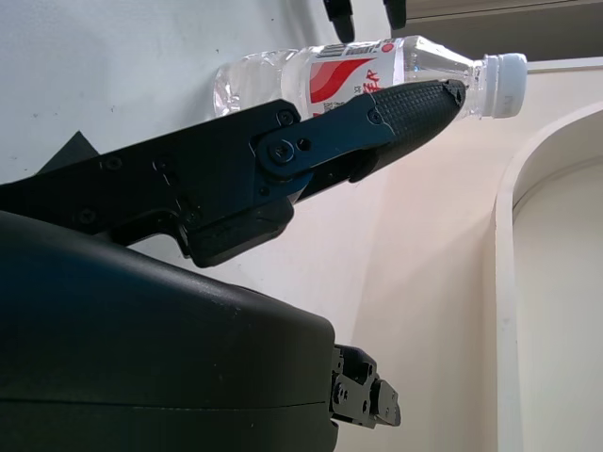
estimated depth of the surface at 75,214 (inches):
2.7
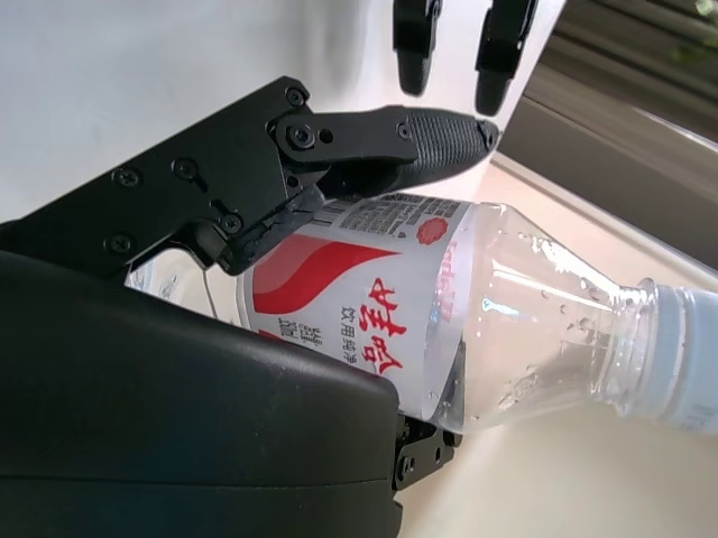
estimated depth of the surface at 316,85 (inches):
10.8
